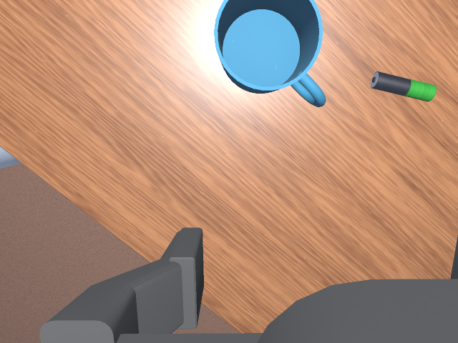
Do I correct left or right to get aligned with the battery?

For the battery, it's right.

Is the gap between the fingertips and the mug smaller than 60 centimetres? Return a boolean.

True

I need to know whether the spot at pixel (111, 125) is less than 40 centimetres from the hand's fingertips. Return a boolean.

True

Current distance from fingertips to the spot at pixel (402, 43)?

Around 31.8 centimetres, I'd say.

